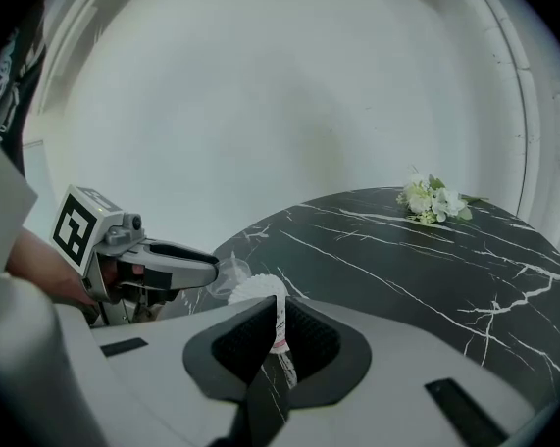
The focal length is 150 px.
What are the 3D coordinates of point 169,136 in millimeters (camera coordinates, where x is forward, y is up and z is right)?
(528, 395, -501)

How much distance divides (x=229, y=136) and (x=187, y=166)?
24.0 centimetres

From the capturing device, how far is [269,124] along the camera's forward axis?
47.7 cm

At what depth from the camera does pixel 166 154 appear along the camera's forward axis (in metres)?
0.56

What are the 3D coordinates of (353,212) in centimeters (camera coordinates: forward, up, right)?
(36.4, 3.0, 19.2)

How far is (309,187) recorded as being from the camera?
1.796ft

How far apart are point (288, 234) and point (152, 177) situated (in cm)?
78.9

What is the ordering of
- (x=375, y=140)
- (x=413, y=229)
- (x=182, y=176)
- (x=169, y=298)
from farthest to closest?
(x=182, y=176) → (x=375, y=140) → (x=413, y=229) → (x=169, y=298)

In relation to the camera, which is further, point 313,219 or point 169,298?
point 313,219

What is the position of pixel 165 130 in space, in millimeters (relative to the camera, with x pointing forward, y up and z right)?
(518, 426, -524)

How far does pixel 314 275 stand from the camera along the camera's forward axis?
21.5 centimetres

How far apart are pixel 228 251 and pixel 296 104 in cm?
52.8

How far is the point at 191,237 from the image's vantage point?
0.73 meters

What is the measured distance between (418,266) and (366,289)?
0.09 m

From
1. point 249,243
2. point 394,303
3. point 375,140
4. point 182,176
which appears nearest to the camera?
point 394,303

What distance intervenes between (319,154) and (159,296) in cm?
57.2

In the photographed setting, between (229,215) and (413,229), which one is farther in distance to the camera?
(229,215)

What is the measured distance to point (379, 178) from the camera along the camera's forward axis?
483mm

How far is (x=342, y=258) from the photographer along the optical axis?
0.23m

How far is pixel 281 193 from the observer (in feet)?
1.87

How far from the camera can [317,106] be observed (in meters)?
0.43

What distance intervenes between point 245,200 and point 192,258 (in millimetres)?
438

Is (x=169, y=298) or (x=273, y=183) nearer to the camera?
(x=169, y=298)
